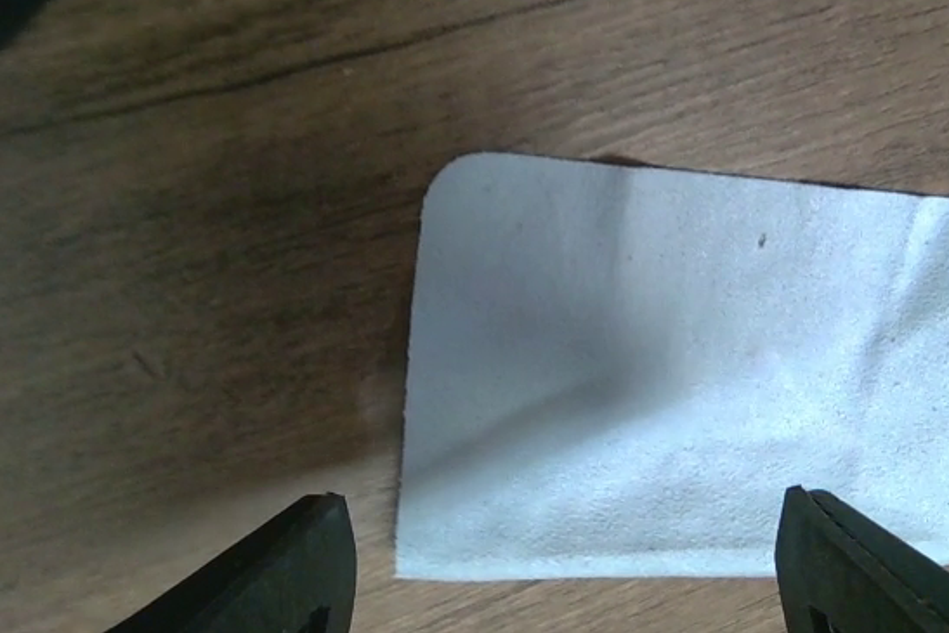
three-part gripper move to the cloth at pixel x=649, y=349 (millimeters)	14 to the right, 13 up, 29 forward
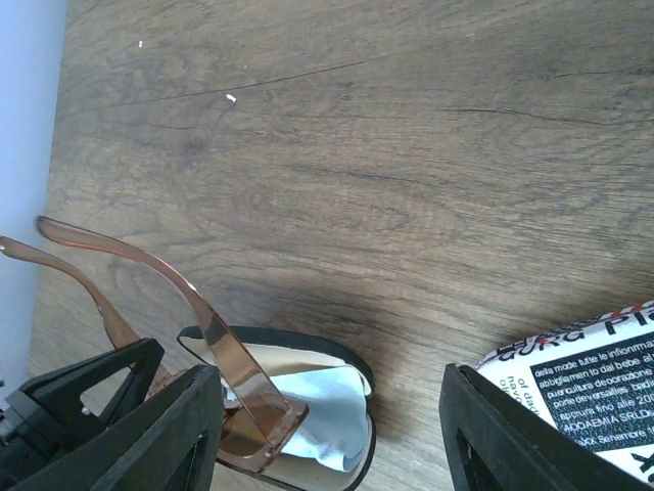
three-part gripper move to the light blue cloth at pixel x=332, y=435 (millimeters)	2 to the right, 136 down, 99 forward
